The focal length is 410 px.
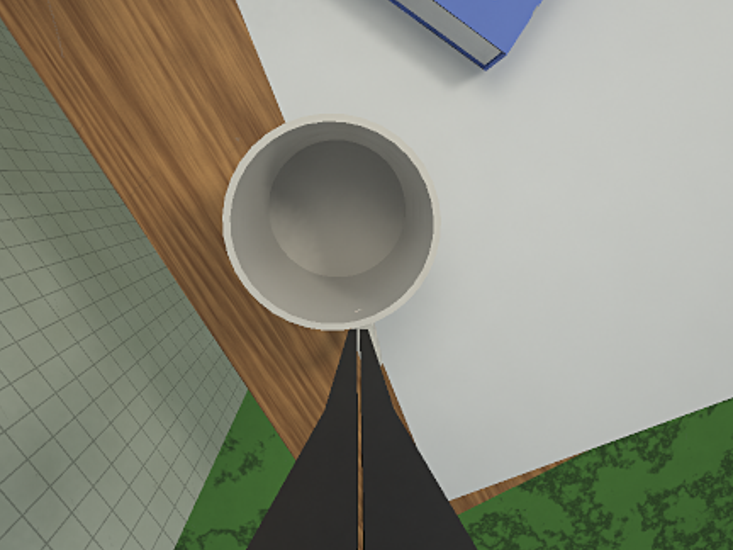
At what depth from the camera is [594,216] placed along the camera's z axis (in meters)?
0.25

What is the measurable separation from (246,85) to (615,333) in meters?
0.28

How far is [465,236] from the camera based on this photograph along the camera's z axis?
0.832ft

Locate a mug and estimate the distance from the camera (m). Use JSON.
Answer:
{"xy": [331, 223], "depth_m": 0.243}

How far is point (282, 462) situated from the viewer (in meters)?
1.03

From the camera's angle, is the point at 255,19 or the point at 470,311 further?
the point at 470,311

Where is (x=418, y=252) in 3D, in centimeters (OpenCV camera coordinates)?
(2.4, -1.1, 18.7)

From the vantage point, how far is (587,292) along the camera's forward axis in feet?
0.87

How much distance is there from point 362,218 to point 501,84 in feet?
0.37

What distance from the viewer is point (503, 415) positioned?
11.21 inches

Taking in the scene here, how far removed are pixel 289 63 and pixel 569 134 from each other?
17.1cm

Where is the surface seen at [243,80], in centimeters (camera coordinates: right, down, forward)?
(-7.0, -11.1, 22.7)

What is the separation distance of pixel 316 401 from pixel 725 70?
0.33 m

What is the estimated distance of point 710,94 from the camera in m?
0.24

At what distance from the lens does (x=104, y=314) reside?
1.734 ft

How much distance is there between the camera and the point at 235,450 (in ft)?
3.33
